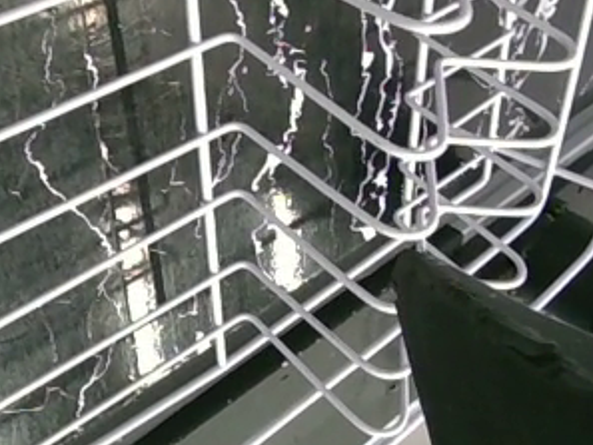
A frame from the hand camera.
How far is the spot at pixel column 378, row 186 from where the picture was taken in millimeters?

371 millimetres

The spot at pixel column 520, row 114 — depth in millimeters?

443 millimetres

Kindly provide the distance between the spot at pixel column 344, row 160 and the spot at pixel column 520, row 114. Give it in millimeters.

147 millimetres

